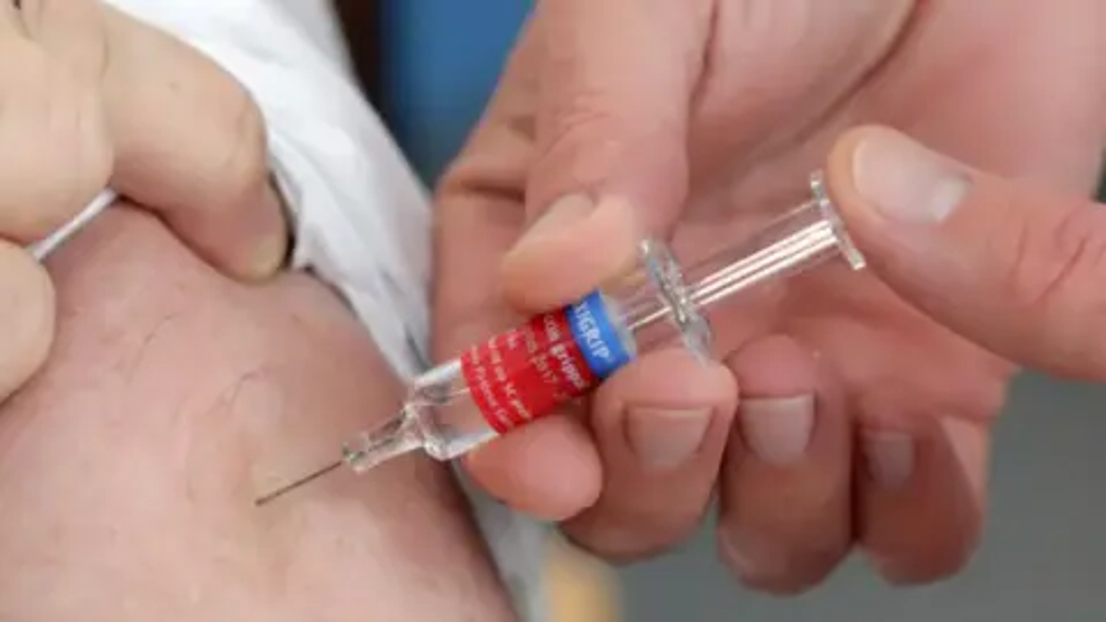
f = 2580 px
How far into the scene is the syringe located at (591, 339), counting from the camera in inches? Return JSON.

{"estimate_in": 12.0}

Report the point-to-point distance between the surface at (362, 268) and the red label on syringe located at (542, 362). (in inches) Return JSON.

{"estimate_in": 1.9}

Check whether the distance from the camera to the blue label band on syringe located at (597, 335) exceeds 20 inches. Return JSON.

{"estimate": false}

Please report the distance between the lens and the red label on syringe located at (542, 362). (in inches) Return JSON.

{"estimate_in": 12.0}

